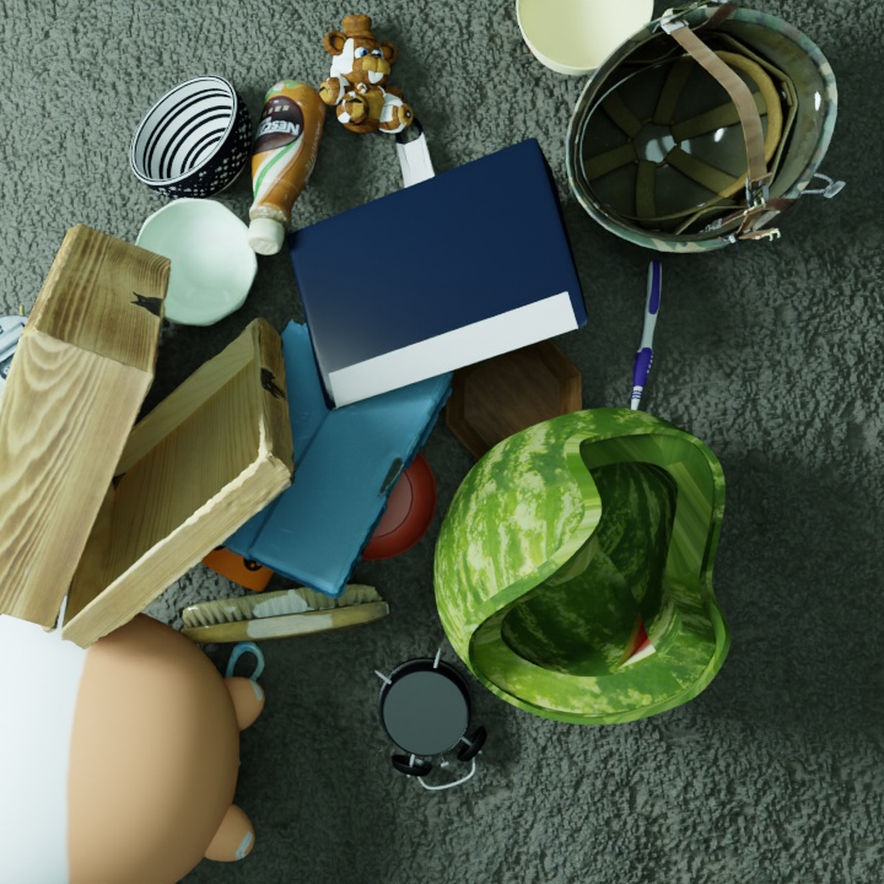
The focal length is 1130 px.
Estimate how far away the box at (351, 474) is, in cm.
99.3
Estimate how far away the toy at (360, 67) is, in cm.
104.9
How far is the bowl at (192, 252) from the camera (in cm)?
105.9
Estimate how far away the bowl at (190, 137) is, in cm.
105.7
